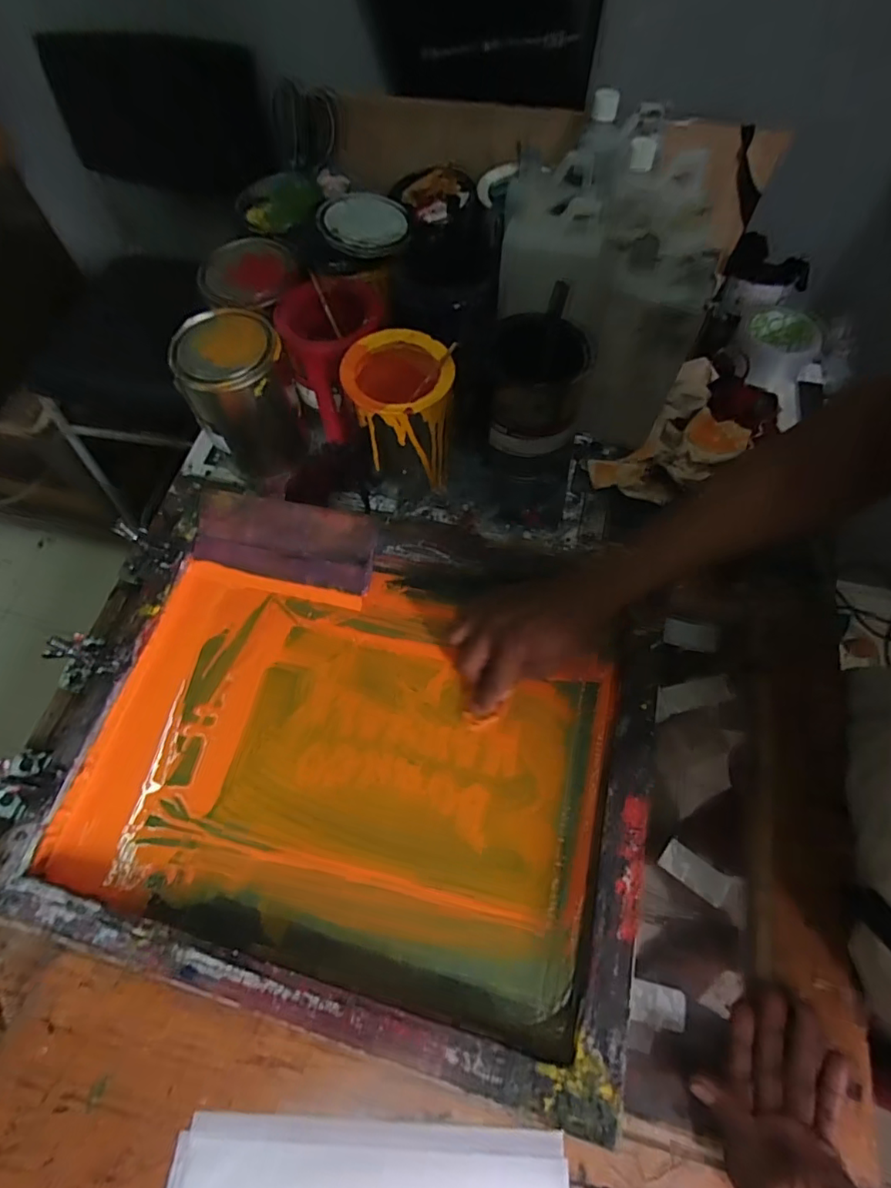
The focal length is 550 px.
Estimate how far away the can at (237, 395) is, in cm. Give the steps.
Edge pixels: (214, 310), (262, 482)
True size: about 19.9 cm
Size in the image = sqrt((262 - 214)^2 + (482 - 310)^2) = 179 px
Distance = focal length * true size / size in the image = 550 * 19.9 / 179 = 61.1 cm
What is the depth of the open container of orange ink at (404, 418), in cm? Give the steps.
Edge pixels: (395, 328), (395, 480)
True size: about 16.6 cm
Size in the image = 480 - 328 = 152 px
Distance = focal length * true size / size in the image = 550 * 16.6 / 152 = 60.1 cm
